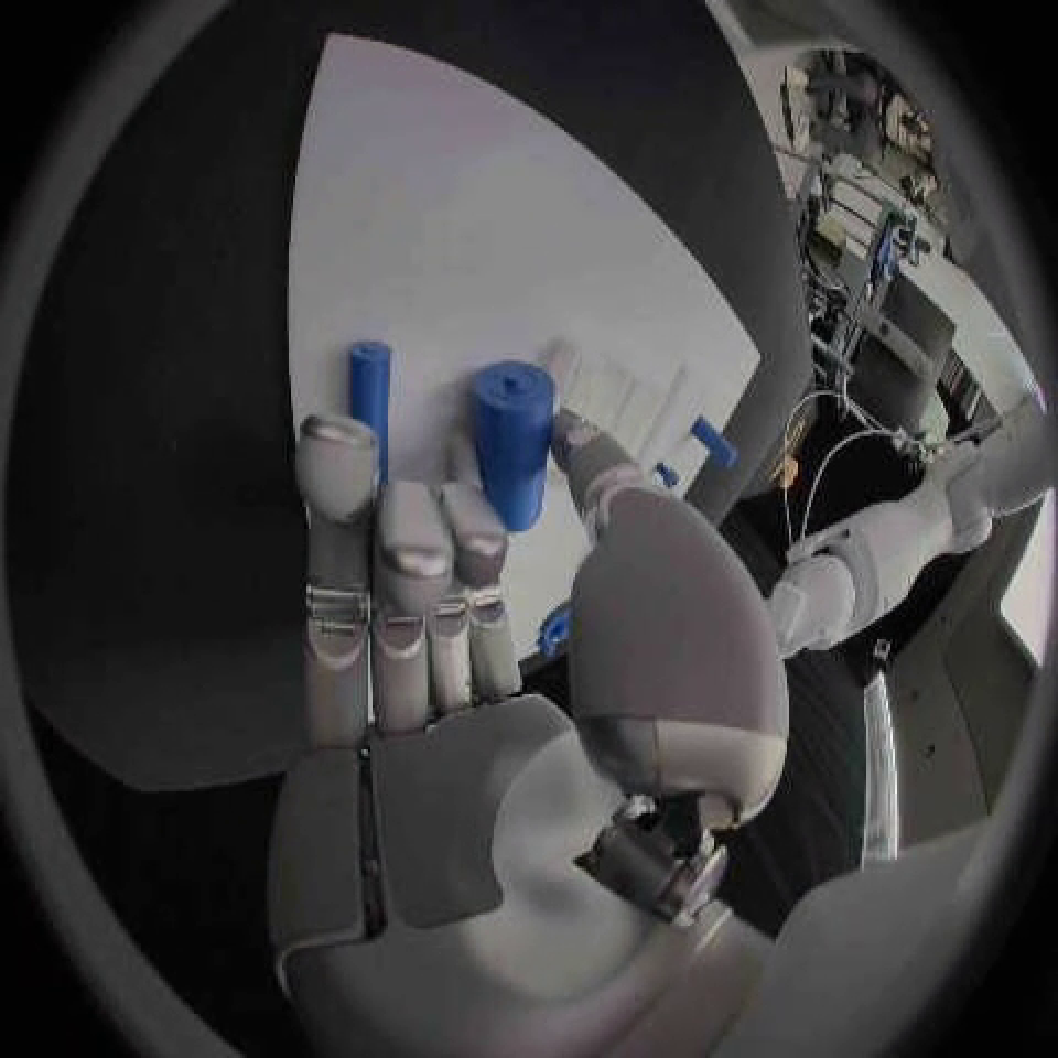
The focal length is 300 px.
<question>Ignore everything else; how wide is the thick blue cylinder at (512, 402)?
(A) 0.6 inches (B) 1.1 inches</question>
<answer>B</answer>
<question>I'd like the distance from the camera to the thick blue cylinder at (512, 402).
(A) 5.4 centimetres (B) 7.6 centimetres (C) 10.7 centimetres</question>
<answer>C</answer>
